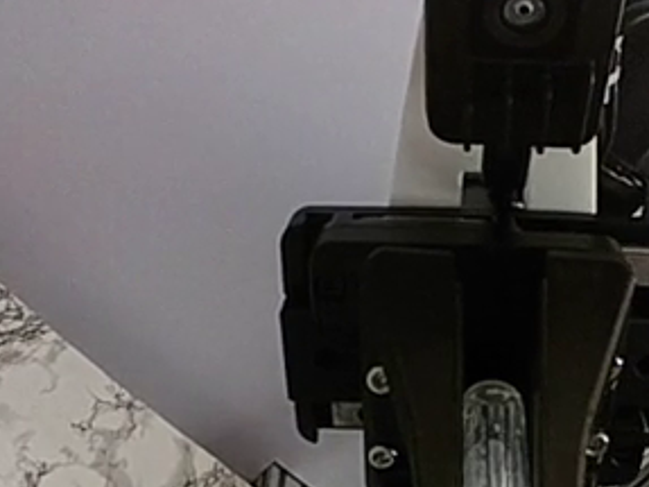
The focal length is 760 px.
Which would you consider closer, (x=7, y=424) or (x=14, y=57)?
(x=7, y=424)

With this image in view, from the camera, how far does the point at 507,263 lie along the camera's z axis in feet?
0.539

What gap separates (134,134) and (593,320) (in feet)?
1.972

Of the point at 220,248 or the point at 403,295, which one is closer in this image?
the point at 403,295

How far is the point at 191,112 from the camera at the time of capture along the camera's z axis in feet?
2.228

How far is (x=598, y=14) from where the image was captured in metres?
0.131

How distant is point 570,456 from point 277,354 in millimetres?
635

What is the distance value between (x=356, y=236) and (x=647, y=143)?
0.121 metres

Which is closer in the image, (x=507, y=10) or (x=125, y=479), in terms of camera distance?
(x=507, y=10)

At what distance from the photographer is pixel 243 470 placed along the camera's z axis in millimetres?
794

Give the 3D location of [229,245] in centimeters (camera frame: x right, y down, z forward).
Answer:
(-8.9, 0.1, 71.6)

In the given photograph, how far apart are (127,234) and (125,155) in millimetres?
75

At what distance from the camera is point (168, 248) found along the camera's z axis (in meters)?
0.718

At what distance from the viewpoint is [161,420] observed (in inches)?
28.34

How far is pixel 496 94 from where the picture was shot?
0.494 ft

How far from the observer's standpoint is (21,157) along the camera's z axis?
699 millimetres

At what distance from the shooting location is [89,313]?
74.4cm

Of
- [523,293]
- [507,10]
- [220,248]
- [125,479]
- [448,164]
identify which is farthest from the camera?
[220,248]

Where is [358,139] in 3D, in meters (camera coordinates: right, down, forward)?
(0.029, -0.092, 0.677)

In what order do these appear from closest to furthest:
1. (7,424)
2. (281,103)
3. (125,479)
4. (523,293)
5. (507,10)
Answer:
1. (507,10)
2. (523,293)
3. (7,424)
4. (125,479)
5. (281,103)

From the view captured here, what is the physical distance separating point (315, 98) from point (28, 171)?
28.2 centimetres

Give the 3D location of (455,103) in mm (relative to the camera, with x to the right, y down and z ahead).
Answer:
(26, -29, 154)

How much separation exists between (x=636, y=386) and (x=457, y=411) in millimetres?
81
